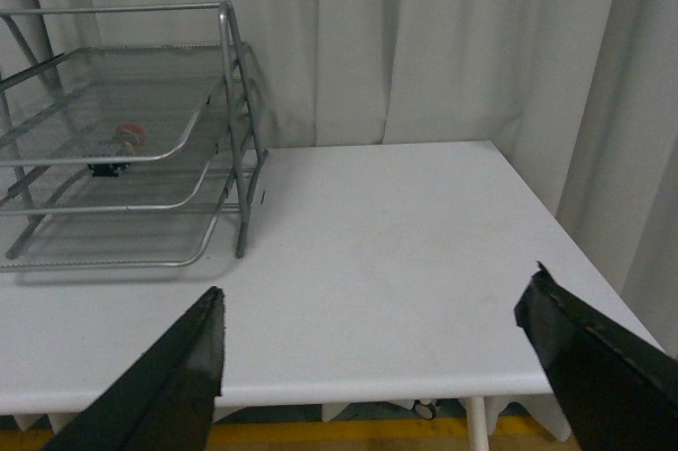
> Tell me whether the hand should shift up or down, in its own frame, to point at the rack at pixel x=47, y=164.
down
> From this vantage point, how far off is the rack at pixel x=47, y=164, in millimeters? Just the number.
383
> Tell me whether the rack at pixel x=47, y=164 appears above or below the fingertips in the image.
above
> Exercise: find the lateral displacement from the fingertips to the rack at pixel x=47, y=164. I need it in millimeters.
244 to the left
